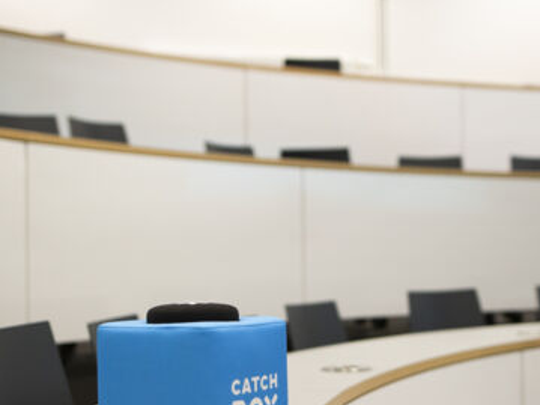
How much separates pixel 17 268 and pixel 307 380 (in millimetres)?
1283

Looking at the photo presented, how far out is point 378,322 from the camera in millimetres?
4508

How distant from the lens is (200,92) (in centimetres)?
528

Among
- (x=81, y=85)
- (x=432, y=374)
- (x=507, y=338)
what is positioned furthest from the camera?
(x=81, y=85)

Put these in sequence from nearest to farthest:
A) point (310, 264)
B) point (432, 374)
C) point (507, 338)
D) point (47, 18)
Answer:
1. point (432, 374)
2. point (507, 338)
3. point (310, 264)
4. point (47, 18)

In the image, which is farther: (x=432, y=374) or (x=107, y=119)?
(x=107, y=119)

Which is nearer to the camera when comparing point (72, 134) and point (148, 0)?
point (72, 134)

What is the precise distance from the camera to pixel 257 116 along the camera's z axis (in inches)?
215

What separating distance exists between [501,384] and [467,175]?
2.17m

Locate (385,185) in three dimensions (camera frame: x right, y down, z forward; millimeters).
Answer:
(569, -80, 4267)

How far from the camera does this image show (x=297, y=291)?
3.87 meters

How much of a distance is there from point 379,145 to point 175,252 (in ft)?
8.78

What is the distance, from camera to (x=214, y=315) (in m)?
1.04

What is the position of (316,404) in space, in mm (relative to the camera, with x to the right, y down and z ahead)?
(80, 346, 1481)

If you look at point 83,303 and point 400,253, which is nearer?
point 83,303

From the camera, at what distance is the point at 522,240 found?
4.57 meters

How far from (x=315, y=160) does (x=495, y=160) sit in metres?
2.21

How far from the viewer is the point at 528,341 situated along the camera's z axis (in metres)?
2.56

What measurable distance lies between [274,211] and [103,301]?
3.31 ft

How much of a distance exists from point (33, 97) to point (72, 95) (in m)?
0.29

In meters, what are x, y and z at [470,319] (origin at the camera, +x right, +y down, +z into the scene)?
(0.80, 0.47, 3.42)

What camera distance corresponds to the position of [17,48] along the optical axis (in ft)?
14.5

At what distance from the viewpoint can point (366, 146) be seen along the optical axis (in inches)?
226
